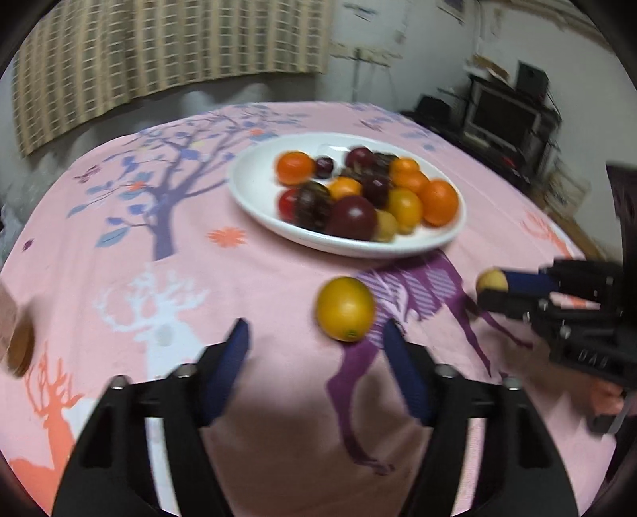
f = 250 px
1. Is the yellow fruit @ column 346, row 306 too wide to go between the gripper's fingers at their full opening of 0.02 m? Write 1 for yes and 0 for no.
1
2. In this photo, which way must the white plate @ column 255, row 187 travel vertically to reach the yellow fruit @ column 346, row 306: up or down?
Down.
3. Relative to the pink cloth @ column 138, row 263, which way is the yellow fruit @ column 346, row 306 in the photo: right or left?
Right.
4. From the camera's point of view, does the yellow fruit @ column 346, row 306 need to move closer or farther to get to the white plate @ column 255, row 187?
Farther.
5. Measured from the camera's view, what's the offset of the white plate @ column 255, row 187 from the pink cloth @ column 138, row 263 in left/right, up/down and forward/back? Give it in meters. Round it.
0.09 m right, 0.08 m up, 0.07 m forward.
